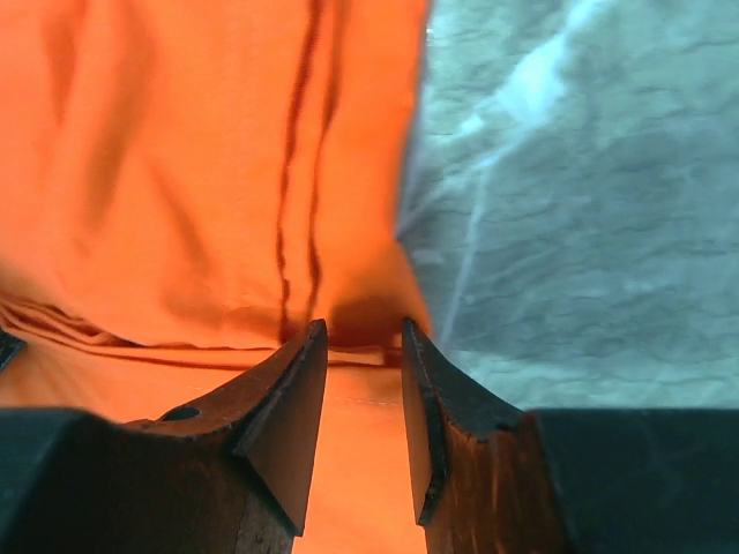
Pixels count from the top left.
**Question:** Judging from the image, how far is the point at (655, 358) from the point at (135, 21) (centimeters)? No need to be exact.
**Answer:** 17 cm

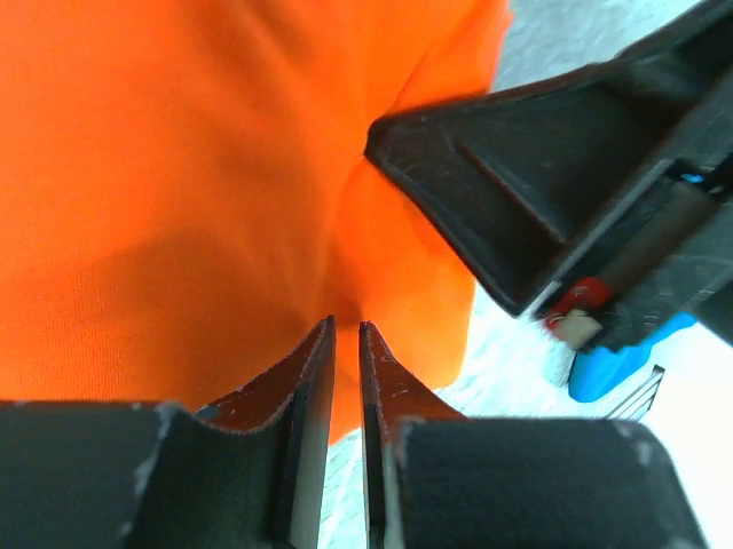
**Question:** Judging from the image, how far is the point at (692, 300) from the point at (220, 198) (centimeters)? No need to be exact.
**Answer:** 12 cm

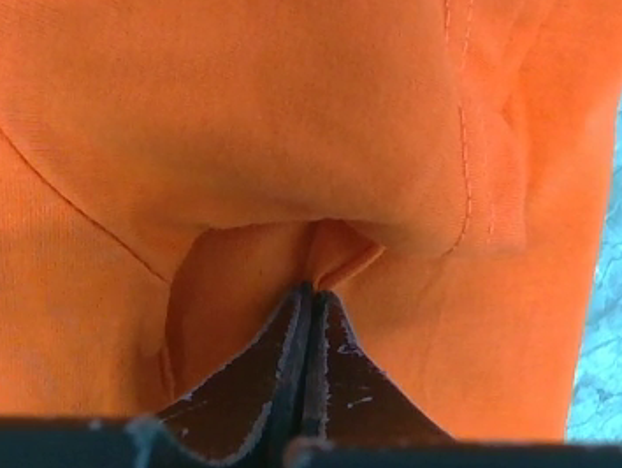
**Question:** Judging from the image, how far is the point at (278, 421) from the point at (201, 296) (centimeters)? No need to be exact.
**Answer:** 6 cm

